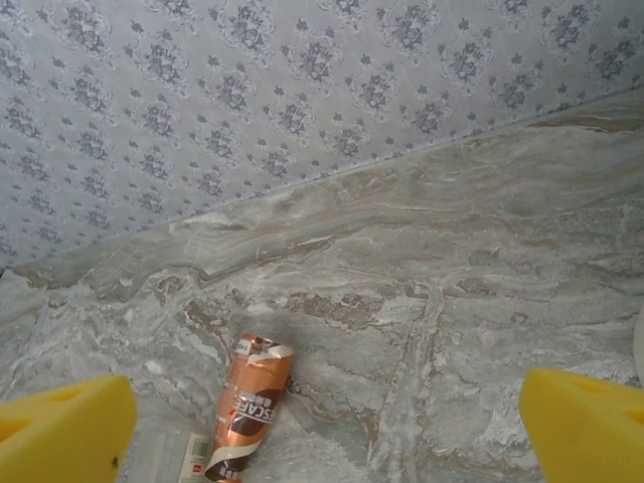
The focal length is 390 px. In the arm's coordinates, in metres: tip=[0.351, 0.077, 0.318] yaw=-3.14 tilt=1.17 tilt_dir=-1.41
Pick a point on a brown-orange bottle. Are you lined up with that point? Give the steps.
Brown-orange bottle: at (250, 407)
Going straight down, the gripper lands: below the image
Error right in the image ≈ -0.169 m
Error up in the image ≈ 0.087 m
Image right, in the arm's axes = (cos(yaw), sin(yaw)) = (cos(-3.14), sin(-3.14)) = (-1.000, -0.002)
Image up, in the arm's axes = (-sin(yaw), cos(yaw)) = (0.002, -1.000)
Move = error right · image right + error up · image up = -0.169 · (-1.000, -0.002) + 0.087 · (0.002, -1.000) = (0.169, -0.087) m
New position = tip + move = (0.351, 0.077) + (0.169, -0.087) = (0.520, -0.010) m
Distance to move = √(0.169² + (-0.087)²) = 0.190 m
Lined up (within 0.02 m)? 0.190 ≥ 0.02, so no
